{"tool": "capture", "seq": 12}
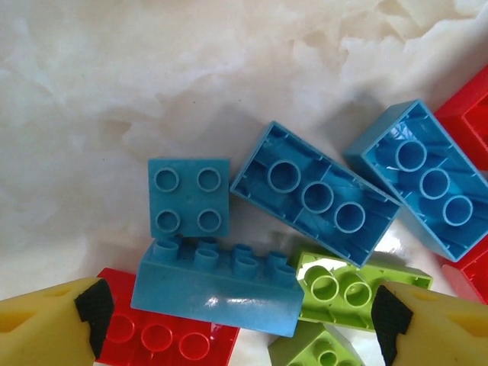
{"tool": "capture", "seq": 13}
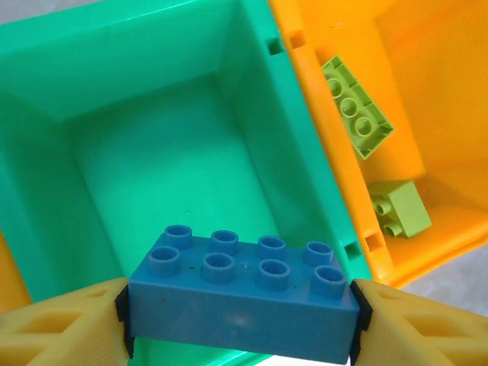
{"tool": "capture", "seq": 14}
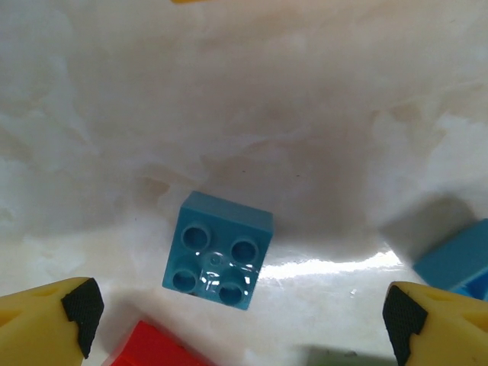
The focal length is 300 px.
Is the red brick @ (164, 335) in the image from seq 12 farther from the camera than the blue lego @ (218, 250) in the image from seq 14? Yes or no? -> Yes
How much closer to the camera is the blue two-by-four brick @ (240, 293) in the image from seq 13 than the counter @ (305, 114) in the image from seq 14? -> 3.0cm
